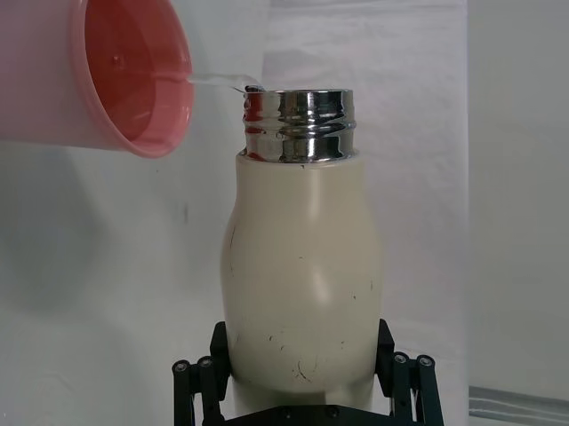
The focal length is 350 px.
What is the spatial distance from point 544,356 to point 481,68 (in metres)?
0.558

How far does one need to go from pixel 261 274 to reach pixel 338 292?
0.027 meters

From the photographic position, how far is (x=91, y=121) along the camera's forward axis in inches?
4.53

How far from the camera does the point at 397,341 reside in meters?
0.468

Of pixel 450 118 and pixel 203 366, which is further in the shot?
pixel 450 118

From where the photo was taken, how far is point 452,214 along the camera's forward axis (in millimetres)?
483

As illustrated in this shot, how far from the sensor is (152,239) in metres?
0.276

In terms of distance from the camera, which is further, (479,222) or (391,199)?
(479,222)

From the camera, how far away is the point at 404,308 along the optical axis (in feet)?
1.555

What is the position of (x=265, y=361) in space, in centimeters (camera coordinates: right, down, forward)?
(-0.9, 5.5, 13.3)

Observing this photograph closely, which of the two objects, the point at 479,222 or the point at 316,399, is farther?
the point at 479,222

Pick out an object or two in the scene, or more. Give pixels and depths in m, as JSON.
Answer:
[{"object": "thermos", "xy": [301, 276], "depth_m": 0.119}, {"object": "cup lid", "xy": [116, 76], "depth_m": 0.160}]

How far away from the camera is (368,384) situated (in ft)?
0.485

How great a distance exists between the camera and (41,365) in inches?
7.22

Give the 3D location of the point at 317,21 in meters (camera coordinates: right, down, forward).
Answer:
(0.050, -0.330, 0.582)

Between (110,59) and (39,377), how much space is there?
0.546ft

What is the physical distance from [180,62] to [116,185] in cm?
11.3

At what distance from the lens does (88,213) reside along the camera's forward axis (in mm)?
212
